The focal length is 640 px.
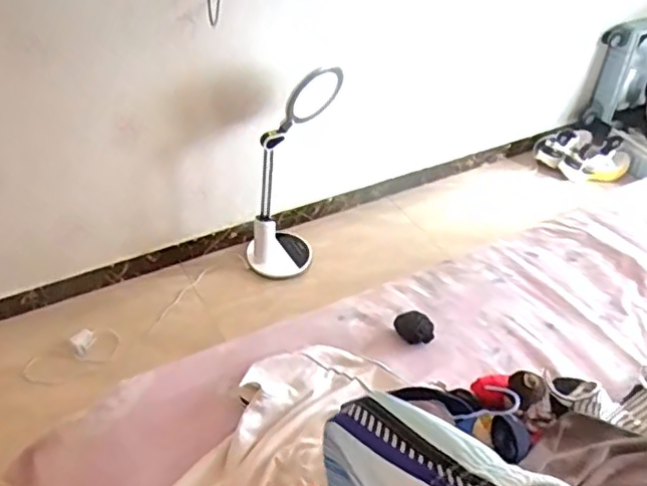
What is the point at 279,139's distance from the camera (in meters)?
1.631

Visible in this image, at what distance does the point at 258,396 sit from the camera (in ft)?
3.291

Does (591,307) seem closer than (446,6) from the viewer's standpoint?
Yes

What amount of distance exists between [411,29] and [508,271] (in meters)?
0.839

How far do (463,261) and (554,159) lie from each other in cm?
107.8

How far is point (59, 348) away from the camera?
163.5 centimetres

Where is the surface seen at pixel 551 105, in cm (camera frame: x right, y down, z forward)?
(80.6, -48.5, 226.7)

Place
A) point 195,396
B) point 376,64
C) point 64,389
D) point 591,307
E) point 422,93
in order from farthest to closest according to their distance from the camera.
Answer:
point 422,93 > point 376,64 > point 64,389 > point 591,307 > point 195,396

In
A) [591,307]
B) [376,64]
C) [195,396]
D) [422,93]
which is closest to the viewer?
[195,396]

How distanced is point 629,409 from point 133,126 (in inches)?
49.38

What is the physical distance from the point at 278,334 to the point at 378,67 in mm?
945

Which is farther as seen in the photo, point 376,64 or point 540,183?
point 540,183

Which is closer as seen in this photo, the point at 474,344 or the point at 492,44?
the point at 474,344

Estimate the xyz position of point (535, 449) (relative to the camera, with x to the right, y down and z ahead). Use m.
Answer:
(0.320, 0.312, 0.968)

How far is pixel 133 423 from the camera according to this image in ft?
3.395

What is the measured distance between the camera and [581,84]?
2.258 meters

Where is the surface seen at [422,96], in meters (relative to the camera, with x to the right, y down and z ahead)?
(0.310, -0.456, 1.996)

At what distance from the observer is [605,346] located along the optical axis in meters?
1.170

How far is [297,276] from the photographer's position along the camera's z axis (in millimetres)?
1856

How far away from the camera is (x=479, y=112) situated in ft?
7.133

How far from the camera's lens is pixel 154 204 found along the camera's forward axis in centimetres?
185.6

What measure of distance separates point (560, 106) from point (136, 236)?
1529 millimetres

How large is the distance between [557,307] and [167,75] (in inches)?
39.89
